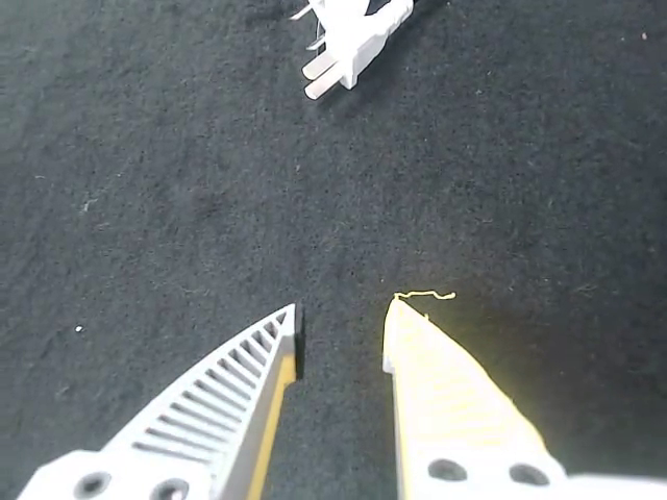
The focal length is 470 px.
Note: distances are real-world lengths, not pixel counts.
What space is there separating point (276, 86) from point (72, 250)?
0.10 m

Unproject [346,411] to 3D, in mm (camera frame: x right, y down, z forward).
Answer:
(8, 53, 150)

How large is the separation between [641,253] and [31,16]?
0.29m

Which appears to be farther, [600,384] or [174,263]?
[174,263]

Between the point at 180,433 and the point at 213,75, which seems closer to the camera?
the point at 180,433

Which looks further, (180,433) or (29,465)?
(29,465)

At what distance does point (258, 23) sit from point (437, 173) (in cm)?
10.5

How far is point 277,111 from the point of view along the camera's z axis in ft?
0.62

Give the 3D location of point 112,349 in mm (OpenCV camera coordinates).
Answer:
(-76, 38, 173)

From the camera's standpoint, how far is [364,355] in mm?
154

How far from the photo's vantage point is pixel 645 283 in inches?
5.64

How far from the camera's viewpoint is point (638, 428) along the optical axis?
0.434ft

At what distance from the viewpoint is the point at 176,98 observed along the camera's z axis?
202 millimetres

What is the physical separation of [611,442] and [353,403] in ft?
0.24

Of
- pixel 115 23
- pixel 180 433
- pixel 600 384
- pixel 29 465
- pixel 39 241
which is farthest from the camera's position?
pixel 115 23

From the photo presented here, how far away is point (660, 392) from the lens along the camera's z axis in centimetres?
13.4

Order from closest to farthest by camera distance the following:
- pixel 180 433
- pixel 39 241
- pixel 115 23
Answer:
pixel 180 433
pixel 39 241
pixel 115 23

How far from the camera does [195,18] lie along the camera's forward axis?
214 millimetres

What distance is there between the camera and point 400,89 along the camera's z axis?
0.592ft

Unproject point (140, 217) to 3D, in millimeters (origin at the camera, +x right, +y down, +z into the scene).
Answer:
(-72, -11, 188)

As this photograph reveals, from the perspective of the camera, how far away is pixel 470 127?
17.0 cm

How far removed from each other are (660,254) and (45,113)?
0.25 metres

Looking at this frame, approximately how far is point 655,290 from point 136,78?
212 millimetres
